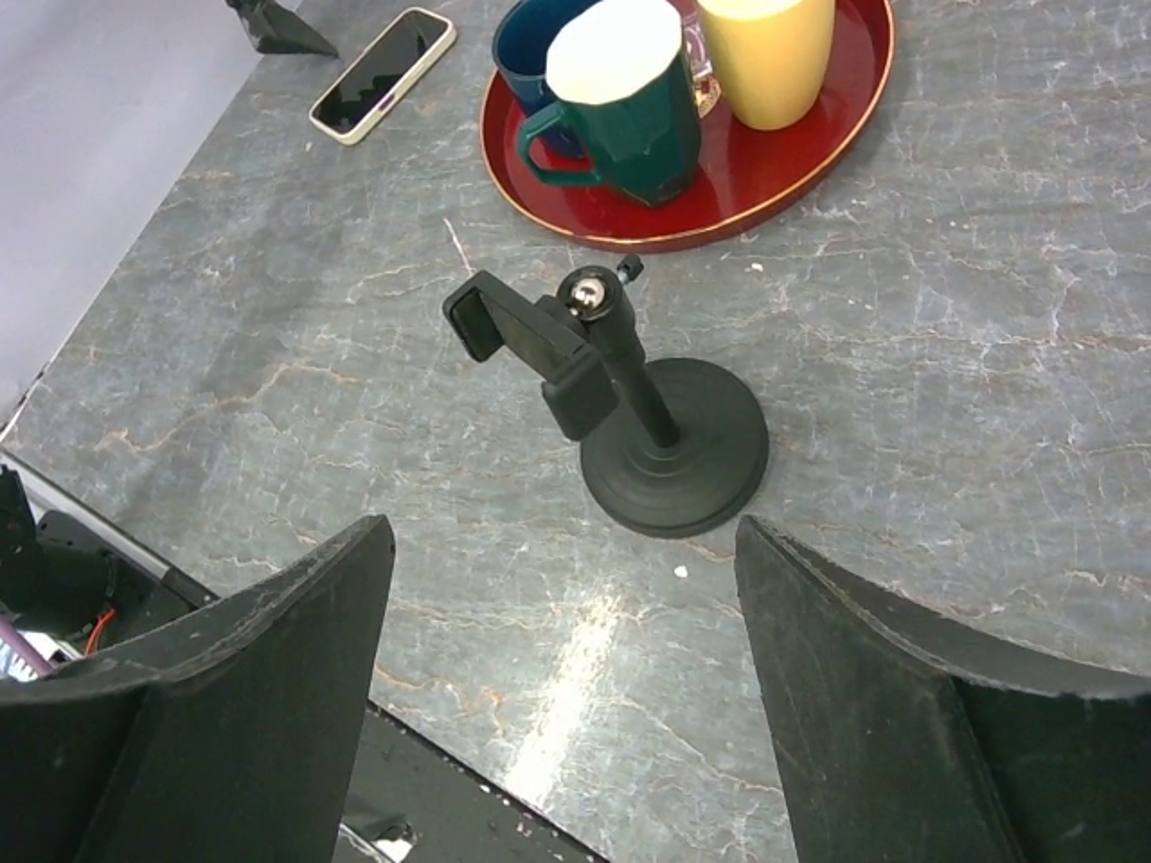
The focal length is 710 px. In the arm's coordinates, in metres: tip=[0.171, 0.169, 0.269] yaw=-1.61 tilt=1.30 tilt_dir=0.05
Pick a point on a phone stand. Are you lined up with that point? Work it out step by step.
Phone stand: pixel (669, 432)
Spot straight below the gripper: (729, 657)
Error right in the picture ≈ -0.016 m
Error up in the picture ≈ 0.117 m
Picture right, in the arm's axes = (cos(yaw), sin(yaw)) = (cos(-1.61), sin(-1.61)) = (-0.039, -0.999)
Picture up, in the arm's axes = (-sin(yaw), cos(yaw)) = (0.999, -0.039)
Move = error right × picture right + error up × picture up = -0.016 × (-0.039, -0.999) + 0.117 × (0.999, -0.039) = (0.118, 0.011) m
Target = tip + move = (0.171, 0.169) + (0.118, 0.011) = (0.289, 0.180) m
Distance to move = √(0.118² + 0.011²) = 0.119 m
Lined up (within 0.02 m)? 0.119 ≥ 0.02, so no
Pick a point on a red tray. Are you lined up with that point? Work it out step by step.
Red tray: pixel (752, 175)
Spot straight below the gripper: (729, 657)
Error right in the picture ≈ 0.049 m
Error up in the picture ≈ 0.311 m
Picture right, in the arm's axes = (cos(yaw), sin(yaw)) = (cos(-1.61), sin(-1.61)) = (-0.039, -0.999)
Picture up, in the arm's axes = (-sin(yaw), cos(yaw)) = (0.999, -0.039)
Move = error right × picture right + error up × picture up = 0.049 × (-0.039, -0.999) + 0.311 × (0.999, -0.039) = (0.309, -0.061) m
Target = tip + move = (0.171, 0.169) + (0.309, -0.061) = (0.480, 0.108) m
Distance to move = √(0.309² + (-0.061)²) = 0.315 m
Lined up (within 0.02 m)? 0.315 ≥ 0.02, so no
